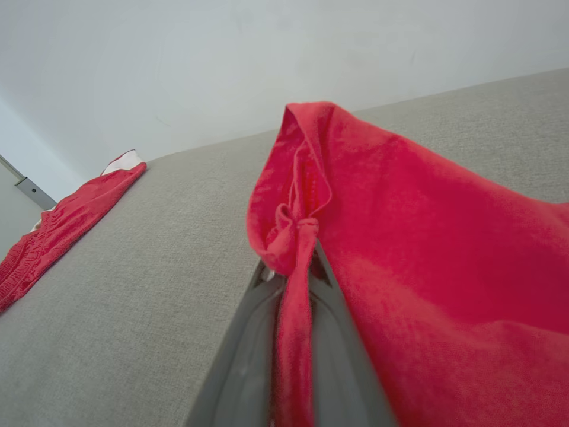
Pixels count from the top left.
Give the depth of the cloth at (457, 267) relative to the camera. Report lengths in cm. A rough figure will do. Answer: 12 cm
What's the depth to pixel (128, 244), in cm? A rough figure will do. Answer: 32 cm
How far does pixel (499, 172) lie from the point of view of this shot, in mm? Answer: 173 mm
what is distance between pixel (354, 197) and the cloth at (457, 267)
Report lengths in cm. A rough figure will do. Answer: 6 cm
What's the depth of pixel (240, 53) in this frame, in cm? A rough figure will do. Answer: 54 cm
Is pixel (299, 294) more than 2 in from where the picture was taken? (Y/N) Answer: Y
